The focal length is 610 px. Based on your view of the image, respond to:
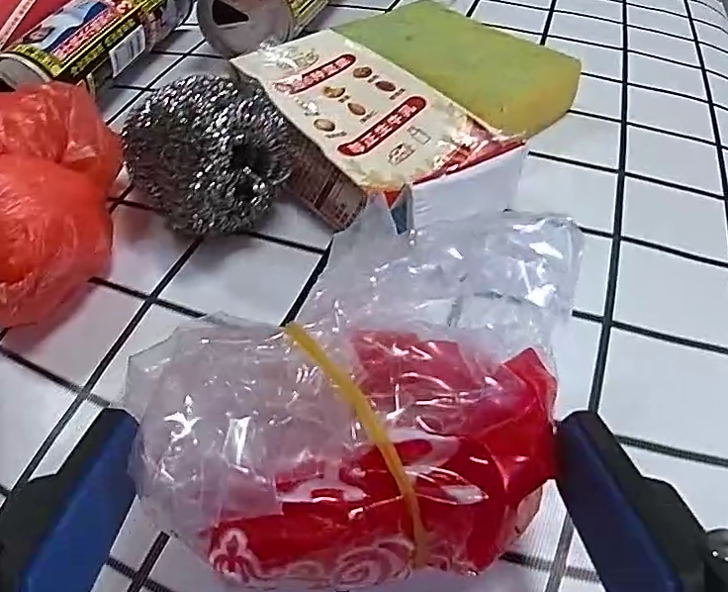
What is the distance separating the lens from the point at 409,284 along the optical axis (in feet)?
0.415

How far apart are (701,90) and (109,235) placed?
281 millimetres

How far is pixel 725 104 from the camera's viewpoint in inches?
10.07

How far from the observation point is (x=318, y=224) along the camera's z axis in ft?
0.678

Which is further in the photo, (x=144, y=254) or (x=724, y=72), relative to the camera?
(x=724, y=72)

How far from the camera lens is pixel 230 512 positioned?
3.86 inches

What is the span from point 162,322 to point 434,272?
0.311ft

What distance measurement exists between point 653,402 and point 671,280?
1.92 inches

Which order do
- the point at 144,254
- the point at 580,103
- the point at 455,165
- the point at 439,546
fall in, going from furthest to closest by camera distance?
the point at 580,103, the point at 144,254, the point at 455,165, the point at 439,546

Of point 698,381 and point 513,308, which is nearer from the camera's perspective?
point 513,308

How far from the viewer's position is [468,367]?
0.114 metres

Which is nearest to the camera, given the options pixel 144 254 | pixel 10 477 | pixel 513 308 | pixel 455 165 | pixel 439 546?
pixel 439 546

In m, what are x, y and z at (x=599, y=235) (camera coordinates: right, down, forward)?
(0.082, -0.020, 0.198)

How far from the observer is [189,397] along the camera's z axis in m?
0.108

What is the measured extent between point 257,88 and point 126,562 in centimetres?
15.0

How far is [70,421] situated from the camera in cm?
15.8

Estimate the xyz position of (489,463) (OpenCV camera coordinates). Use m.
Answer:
(0.022, 0.030, 0.103)

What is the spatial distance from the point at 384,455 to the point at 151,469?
4.2cm

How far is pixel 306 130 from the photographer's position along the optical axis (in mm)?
196

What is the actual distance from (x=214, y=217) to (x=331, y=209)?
3.9cm

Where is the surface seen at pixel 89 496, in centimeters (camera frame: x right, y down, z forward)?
(-4.4, 3.3, 8.8)

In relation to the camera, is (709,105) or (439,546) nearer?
(439,546)

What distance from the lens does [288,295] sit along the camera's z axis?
187 mm
